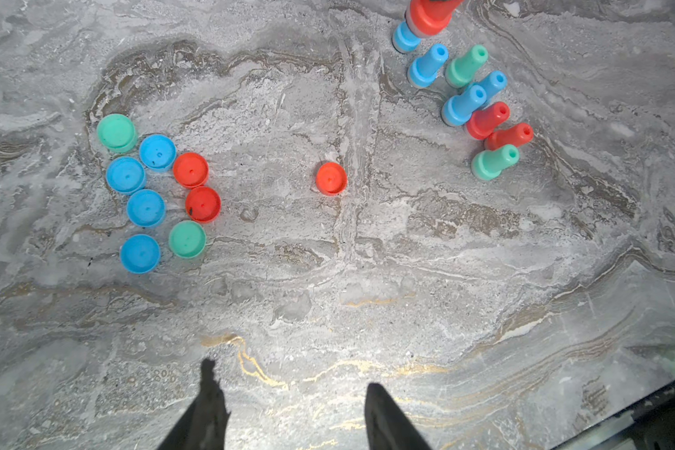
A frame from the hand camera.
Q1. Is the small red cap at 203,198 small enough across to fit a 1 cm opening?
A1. No.

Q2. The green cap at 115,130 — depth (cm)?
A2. 22.9 cm.

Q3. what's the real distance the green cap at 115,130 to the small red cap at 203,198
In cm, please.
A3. 8.0 cm.

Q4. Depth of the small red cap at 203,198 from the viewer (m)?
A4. 0.234 m.

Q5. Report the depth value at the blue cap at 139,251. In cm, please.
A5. 21.9 cm.

